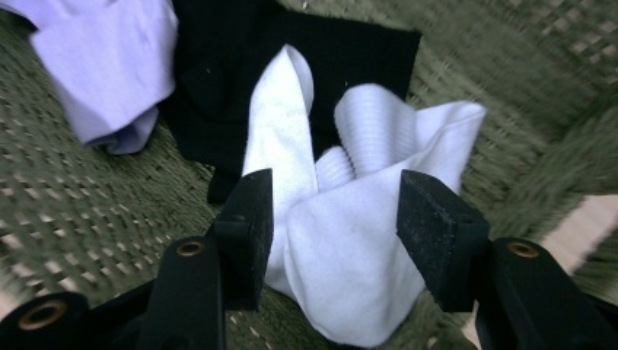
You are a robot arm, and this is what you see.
> distance from camera to the basket walls located at (554, 88) in millimeters? Answer in JSON.
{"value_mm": 197}
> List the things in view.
woven basket, white sock-like fabric, black cloth, lavender cloth, gripper fingers
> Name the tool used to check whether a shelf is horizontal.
a spirit level
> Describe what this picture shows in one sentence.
A black two-fingered gripper reaches into a woven green basket holding white, black and lavender pieces of fabric that look like clothing or socks.
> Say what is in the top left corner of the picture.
It is a folded piece of lavender fabric.
